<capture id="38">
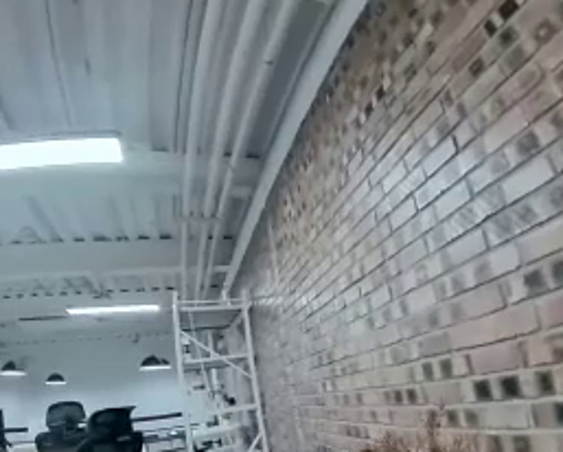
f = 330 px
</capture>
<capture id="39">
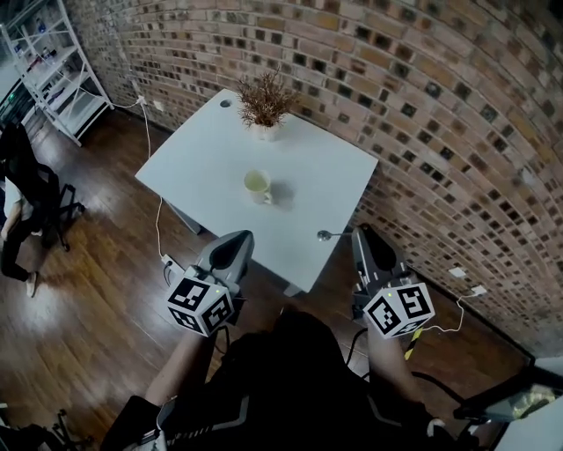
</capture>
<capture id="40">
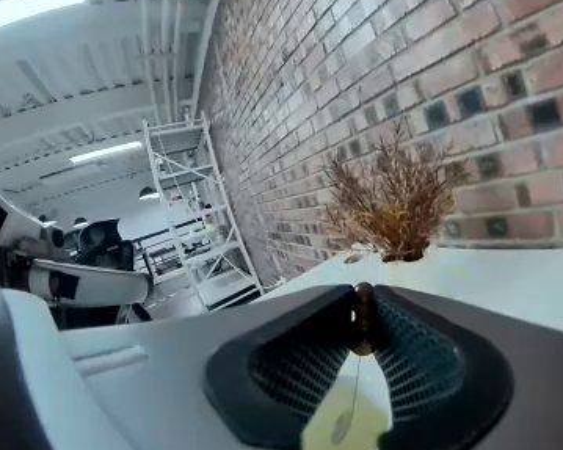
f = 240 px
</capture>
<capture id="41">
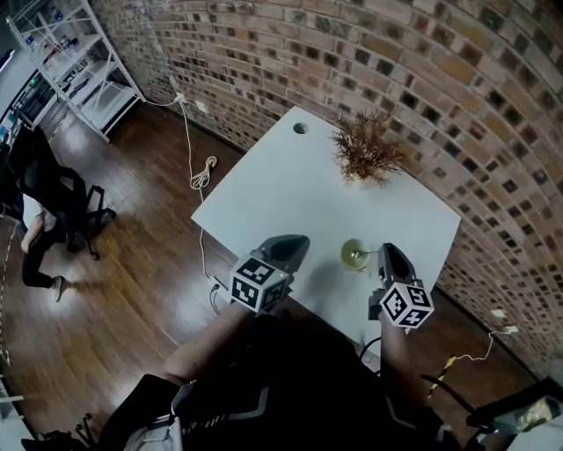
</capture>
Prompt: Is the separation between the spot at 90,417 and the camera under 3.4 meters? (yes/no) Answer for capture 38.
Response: Yes

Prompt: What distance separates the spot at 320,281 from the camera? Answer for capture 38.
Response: 1.38 meters

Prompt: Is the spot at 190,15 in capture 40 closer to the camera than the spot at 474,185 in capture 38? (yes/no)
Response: No

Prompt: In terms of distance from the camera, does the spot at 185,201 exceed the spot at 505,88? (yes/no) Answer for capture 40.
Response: Yes

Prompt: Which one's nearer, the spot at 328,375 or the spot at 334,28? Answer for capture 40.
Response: The spot at 328,375

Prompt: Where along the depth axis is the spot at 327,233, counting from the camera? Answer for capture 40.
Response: 0.91 meters

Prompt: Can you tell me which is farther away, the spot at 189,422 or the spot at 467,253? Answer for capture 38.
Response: The spot at 189,422

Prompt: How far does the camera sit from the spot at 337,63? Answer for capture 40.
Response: 0.52 meters

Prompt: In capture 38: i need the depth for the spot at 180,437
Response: 4.42 meters

